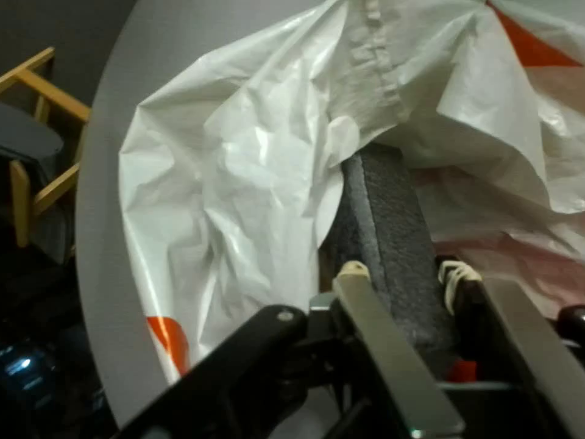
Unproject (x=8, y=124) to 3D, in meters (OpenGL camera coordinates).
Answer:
(-0.826, 0.279, -1.367)

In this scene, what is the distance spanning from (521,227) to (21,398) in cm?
229.5

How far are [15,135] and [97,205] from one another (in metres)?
1.110

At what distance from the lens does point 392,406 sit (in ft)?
0.251

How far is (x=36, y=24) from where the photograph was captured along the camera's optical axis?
191.1cm

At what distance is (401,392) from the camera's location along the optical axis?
78mm

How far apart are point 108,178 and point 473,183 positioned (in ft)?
1.107

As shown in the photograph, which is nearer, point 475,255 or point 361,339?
point 361,339

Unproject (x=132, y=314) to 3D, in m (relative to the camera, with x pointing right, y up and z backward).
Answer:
(-0.167, -0.100, -0.479)

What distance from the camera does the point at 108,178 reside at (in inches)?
16.90

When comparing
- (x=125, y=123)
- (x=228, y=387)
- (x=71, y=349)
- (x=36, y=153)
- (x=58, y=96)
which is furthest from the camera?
(x=71, y=349)

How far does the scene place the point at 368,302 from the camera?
112 millimetres

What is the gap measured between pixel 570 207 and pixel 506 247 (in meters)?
0.043

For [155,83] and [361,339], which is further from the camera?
[155,83]

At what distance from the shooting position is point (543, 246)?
21.3cm

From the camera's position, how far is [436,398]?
7.7 centimetres

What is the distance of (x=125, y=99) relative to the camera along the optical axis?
1.232ft
